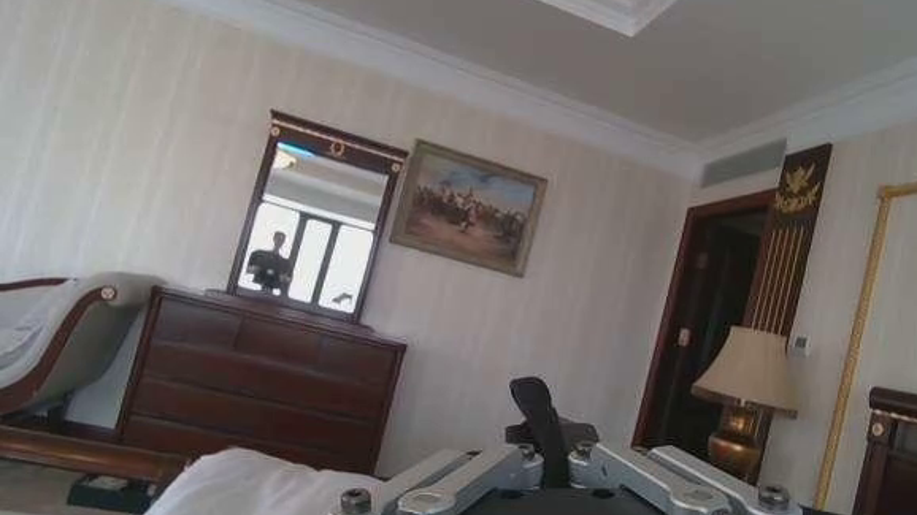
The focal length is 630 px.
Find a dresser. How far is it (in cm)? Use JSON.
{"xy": [234, 371], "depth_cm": 286.0}
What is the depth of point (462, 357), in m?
3.656
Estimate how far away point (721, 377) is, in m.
2.606
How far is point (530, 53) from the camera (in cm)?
325.7
